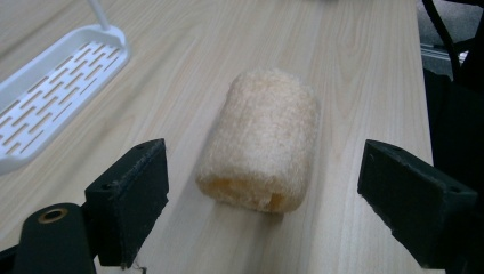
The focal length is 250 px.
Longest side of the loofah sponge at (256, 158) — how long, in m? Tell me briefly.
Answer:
From one end to the other, the loofah sponge at (256, 158) is roughly 0.084m.
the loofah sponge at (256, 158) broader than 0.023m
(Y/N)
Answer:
Y
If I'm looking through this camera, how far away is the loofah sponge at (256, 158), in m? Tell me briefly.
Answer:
The z-distance from the camera to the loofah sponge at (256, 158) is 0.116m.
